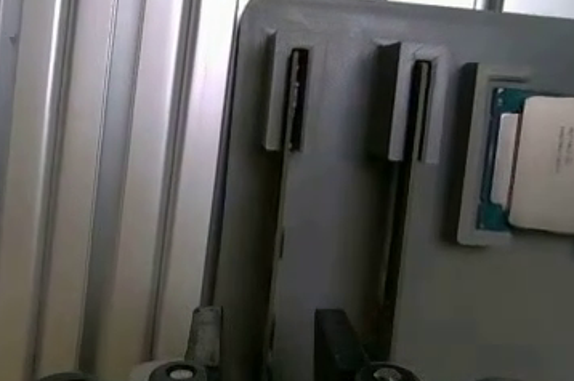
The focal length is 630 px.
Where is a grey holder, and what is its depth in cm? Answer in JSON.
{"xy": [476, 316], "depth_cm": 21.2}
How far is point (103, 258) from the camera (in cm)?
21.8
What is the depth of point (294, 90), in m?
0.182
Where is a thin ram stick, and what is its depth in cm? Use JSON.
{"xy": [294, 100], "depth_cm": 18.3}
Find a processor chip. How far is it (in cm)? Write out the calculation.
Location: (568, 164)
Opposite edges: (561, 232), (573, 97)
Size in pixels = √((573 − 561)² + (232 − 97)²) = 136 px
Real size ≈ 4.3 cm
Depth = focal length × real size / size in pixels = 630 × 4.3 / 136 = 19.9 cm
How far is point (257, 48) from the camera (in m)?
0.208
